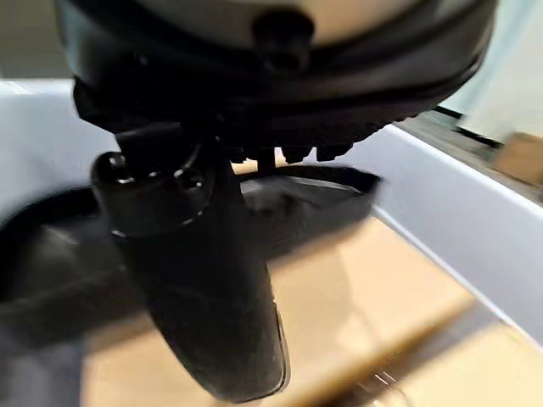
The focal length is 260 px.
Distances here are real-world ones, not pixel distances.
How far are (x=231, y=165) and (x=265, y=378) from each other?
76 millimetres

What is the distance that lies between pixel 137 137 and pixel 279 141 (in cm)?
3.4

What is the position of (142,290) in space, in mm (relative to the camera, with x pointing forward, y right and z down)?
(62, -31, 19)

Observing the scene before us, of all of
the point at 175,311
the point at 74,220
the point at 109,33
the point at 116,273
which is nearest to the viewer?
the point at 109,33

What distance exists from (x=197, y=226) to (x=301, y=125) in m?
0.034

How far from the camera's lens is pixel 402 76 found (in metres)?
0.050

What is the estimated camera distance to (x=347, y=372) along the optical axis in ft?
0.482

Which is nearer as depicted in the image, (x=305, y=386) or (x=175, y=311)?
(x=175, y=311)

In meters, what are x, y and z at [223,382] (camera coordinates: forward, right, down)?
(0.085, -0.016, 0.057)

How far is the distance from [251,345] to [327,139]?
0.066 m

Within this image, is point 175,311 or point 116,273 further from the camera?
point 116,273

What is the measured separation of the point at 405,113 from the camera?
0.203 feet

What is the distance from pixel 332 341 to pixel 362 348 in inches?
0.74

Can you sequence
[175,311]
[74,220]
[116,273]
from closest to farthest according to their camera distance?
[175,311]
[116,273]
[74,220]

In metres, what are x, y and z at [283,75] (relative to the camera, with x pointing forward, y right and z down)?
(0.048, 0.002, -0.025)

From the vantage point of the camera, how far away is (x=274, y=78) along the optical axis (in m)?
0.048

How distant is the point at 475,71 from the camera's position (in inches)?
2.39

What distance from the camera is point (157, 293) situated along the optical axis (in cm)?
6.2

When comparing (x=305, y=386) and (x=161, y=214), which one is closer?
(x=161, y=214)

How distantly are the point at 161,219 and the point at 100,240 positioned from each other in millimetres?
156

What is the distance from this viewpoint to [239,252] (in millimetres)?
65

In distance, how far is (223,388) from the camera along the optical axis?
0.088 meters

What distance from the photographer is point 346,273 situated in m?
0.200
